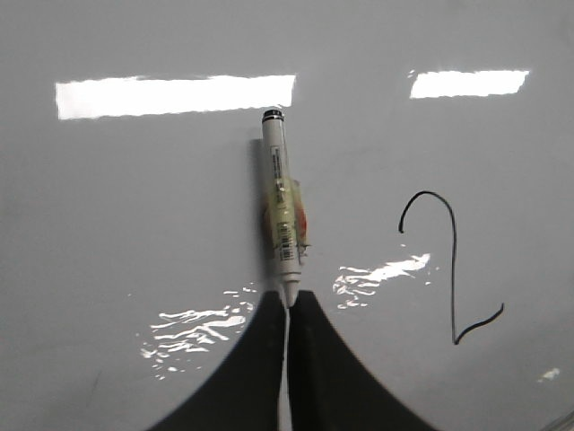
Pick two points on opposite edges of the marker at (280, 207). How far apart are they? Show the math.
Physical size ≈ 1.7 cm
Edges: (268, 209), (295, 206)
Size in the image = sqrt((295 - 268)^2 + (209 - 206)^2) = 27 px
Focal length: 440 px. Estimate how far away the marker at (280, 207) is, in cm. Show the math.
Distance from the camera = focal length * physical size / size in the image = 440 * 1.7 / 27 = 27.7 cm
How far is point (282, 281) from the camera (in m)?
0.257
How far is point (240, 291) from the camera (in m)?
0.262
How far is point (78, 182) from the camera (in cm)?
24.7
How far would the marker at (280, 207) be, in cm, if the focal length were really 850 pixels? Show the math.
Distance from the camera = focal length * physical size / size in the image = 850 * 1.7 / 27 = 53.5 cm
